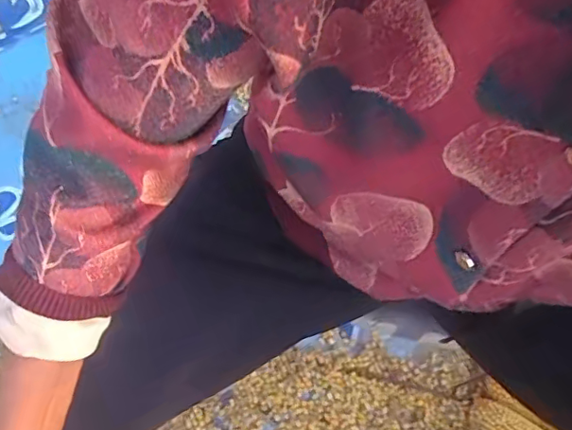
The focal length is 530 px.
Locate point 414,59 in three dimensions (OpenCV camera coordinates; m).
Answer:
(0.048, -0.059, 0.224)

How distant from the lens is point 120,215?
1.066 ft

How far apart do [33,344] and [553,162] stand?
0.295 m

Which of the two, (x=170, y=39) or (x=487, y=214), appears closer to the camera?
(x=170, y=39)

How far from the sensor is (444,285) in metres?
0.327

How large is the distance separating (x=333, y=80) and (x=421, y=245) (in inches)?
4.42

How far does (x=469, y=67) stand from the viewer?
220mm

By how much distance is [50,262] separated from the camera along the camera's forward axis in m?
0.307

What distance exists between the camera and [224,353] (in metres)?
0.475

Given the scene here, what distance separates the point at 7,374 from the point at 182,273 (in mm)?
168

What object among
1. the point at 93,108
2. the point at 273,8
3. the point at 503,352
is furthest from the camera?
the point at 503,352

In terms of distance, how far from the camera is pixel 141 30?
232mm

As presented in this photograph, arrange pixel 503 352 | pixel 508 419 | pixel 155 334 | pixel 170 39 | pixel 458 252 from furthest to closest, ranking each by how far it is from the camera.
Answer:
pixel 508 419, pixel 503 352, pixel 155 334, pixel 458 252, pixel 170 39

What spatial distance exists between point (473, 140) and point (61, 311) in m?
0.248

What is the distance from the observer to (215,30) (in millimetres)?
230

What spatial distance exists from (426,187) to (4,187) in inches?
29.78

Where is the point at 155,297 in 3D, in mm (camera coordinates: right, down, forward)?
(-113, 71, 439)

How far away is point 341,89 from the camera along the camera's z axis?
0.269 m

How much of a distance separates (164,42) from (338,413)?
1.961ft

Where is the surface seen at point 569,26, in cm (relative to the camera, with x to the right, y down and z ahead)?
(9.5, -6.3, 20.4)

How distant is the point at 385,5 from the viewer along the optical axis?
0.746 feet

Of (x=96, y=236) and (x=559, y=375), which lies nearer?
(x=96, y=236)
